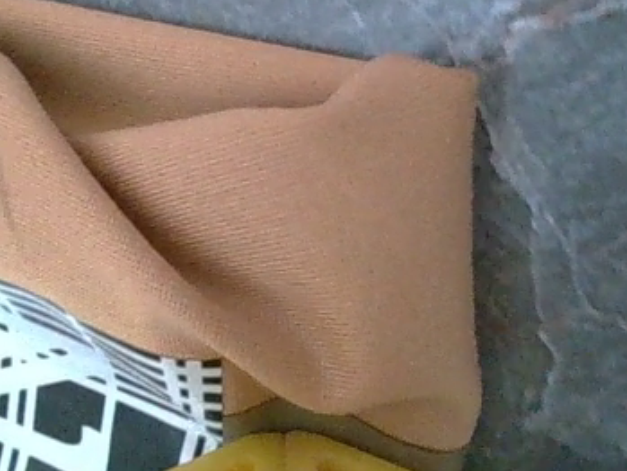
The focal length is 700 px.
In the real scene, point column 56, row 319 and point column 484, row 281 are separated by 0.062 m, point to point.
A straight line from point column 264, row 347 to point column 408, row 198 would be 0.024 m long.
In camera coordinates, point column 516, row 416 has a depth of 0.084 m.
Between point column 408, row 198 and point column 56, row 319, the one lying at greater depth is point column 56, row 319.
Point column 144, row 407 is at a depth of 0.105 m.
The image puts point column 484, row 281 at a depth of 0.081 m.
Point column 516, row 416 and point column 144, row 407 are 0.053 m apart.
